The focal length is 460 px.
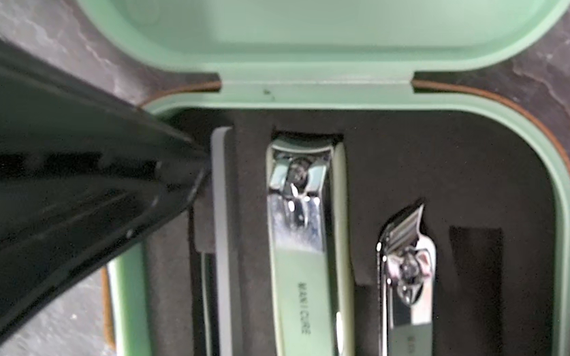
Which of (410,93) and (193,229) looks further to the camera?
(193,229)

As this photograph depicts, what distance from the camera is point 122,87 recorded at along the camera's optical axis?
0.137m

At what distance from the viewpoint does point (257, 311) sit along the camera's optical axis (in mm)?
125

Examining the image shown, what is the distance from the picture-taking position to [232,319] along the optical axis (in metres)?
0.126

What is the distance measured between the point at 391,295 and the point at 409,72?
5.0 centimetres

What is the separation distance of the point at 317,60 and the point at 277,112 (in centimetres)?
1.7

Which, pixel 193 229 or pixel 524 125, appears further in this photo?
pixel 193 229

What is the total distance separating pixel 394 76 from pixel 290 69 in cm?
2.3

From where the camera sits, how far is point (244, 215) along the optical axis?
0.122 meters

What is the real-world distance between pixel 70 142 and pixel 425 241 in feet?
0.240

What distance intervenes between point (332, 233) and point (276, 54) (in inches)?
1.64

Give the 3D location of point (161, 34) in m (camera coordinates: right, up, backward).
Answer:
(-0.028, 0.033, -0.117)

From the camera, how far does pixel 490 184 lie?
98 mm

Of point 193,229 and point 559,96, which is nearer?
point 559,96

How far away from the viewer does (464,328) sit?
10.7 centimetres

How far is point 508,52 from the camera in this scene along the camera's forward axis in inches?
3.43

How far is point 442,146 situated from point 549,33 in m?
0.034

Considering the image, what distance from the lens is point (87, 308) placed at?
0.513 feet

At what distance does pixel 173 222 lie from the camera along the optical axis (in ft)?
0.420

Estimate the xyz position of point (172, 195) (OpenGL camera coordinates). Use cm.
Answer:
(-2.4, -0.3, -11.4)

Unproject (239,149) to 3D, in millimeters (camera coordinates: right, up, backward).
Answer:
(-10, 7, -119)
